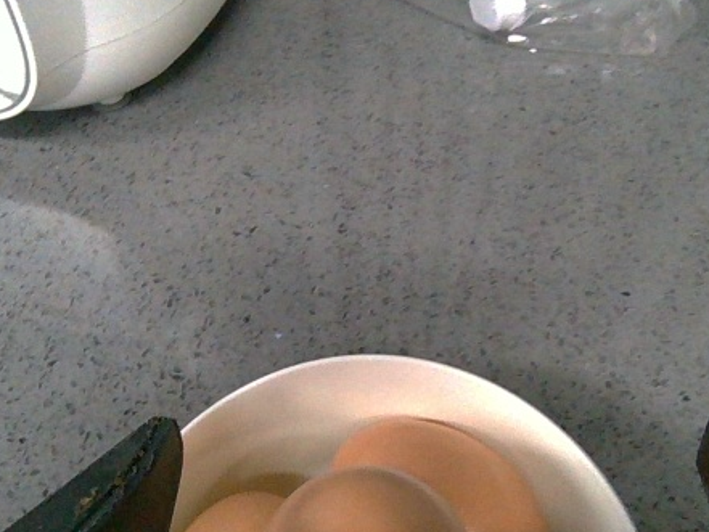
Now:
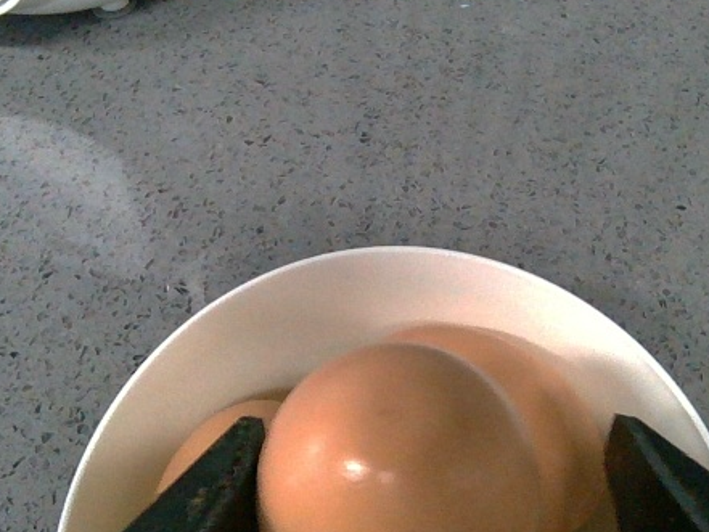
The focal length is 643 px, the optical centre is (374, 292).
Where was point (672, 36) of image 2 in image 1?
[620, 128]
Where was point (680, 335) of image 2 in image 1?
[624, 414]
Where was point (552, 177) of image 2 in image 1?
[511, 266]
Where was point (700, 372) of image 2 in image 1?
[641, 449]
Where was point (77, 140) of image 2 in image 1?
[78, 231]
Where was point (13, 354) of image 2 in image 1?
[22, 440]
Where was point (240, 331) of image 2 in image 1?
[232, 432]
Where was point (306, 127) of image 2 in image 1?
[288, 219]
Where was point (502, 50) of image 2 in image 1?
[467, 142]
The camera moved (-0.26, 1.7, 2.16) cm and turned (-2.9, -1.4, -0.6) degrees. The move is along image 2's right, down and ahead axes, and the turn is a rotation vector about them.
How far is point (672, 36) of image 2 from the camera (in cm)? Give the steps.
Match in image 1: (620, 128)
Lens distortion: small
With the camera's turn undone = (620, 128) rotated by (2.9, 1.4, 0.6) degrees = (644, 94)
Parallax in y = 94 − 36 = 58 px
Pixels from centre = 94 − 292 = -198 px
Depth = (focal length × move down − pixels from centre × move ahead) ÷ parallax = (643 × 1.7 − (-198) × 2.16) ÷ 58 = (1093.1 − (-427.68)) ÷ 58 = 1520.78 ÷ 58 = 26.2 cm
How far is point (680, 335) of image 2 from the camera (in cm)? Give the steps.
Match in image 1: (624, 414)
Lens distortion: small
With the camera's turn undone = (624, 414) rotated by (2.9, 1.4, 0.6) degrees = (639, 384)
Parallax in y = 384 − 335 = 49 px
Pixels from centre = 384 − 292 = 92 px
Depth = (focal length × move down − pixels from centre × move ahead) ÷ parallax = (643 × 1.7 − 92 × 2.16) ÷ 49 = (1093.1 − 198.72) ÷ 49 = 894.38 ÷ 49 = 18.3 cm
